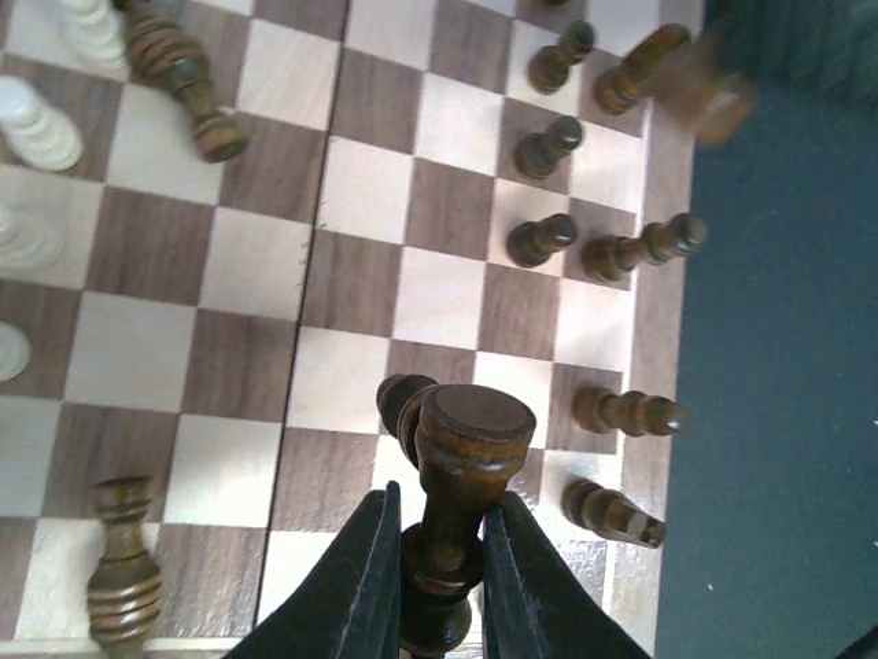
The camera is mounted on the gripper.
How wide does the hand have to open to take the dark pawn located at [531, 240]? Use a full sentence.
The dark pawn located at [531, 240] has a width of 1.2 centimeters.
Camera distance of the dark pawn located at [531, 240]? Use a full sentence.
The camera's distance to the dark pawn located at [531, 240] comes out to 17.6 centimeters.
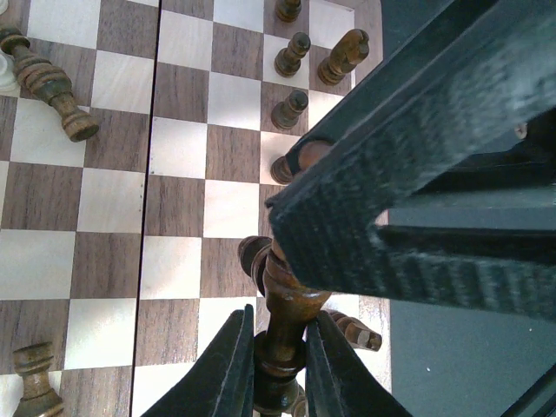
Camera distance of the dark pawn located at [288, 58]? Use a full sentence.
The camera's distance to the dark pawn located at [288, 58] comes out to 19.1 centimeters.
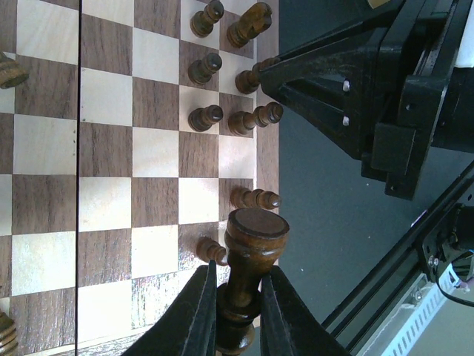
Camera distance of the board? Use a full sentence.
The camera's distance to the board comes out to 17.0 centimeters.
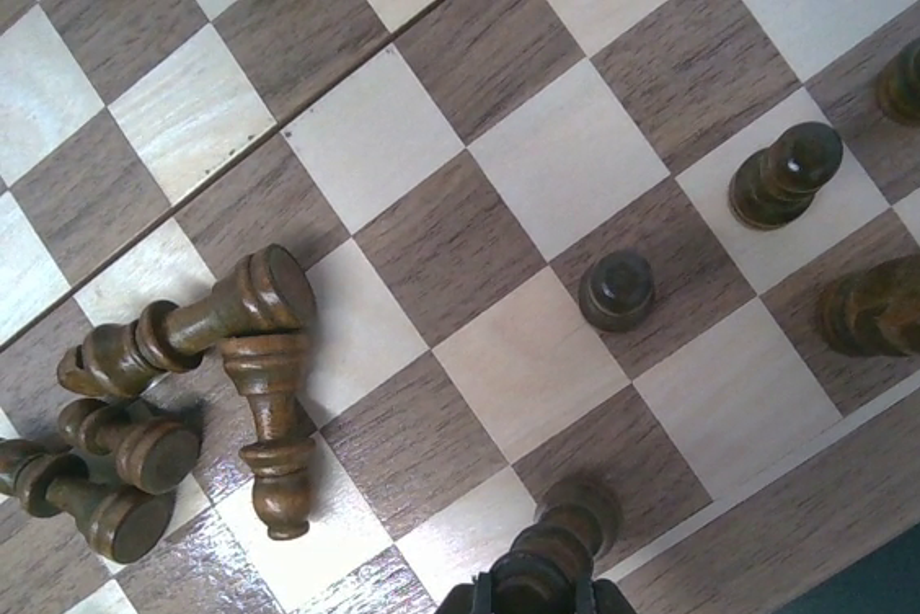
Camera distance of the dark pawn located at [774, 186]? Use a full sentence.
The camera's distance to the dark pawn located at [774, 186] comes out to 10.8 centimeters.
